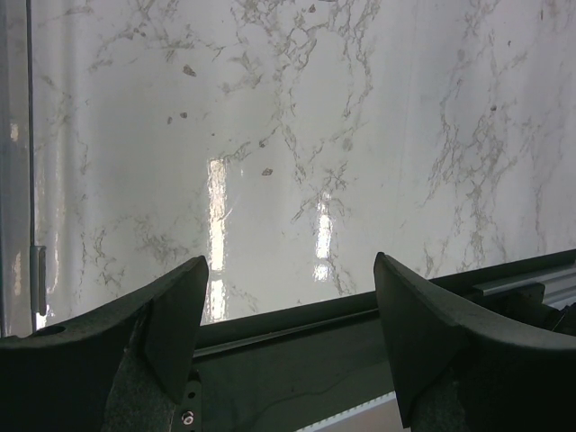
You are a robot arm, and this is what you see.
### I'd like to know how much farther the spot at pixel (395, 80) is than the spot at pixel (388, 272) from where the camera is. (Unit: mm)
247

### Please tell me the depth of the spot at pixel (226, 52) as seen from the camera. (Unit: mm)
282

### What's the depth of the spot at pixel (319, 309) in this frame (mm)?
387

